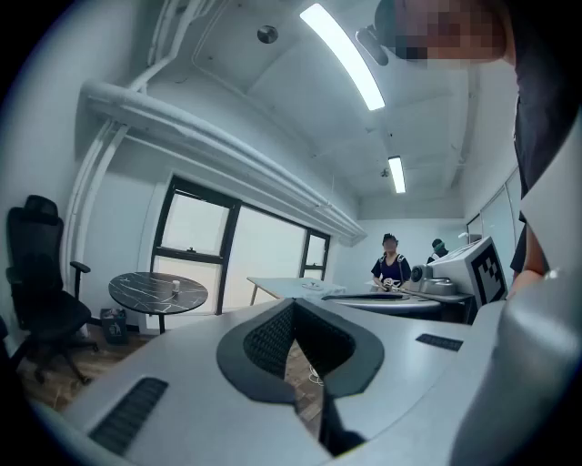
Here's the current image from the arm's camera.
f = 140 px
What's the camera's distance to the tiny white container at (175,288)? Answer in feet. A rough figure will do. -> 3
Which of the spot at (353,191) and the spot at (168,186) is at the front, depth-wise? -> spot at (168,186)
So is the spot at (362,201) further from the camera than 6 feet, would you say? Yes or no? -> Yes
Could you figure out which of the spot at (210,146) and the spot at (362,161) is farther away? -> spot at (362,161)
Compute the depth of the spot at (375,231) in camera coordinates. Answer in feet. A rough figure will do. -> 12
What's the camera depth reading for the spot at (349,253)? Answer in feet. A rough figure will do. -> 13
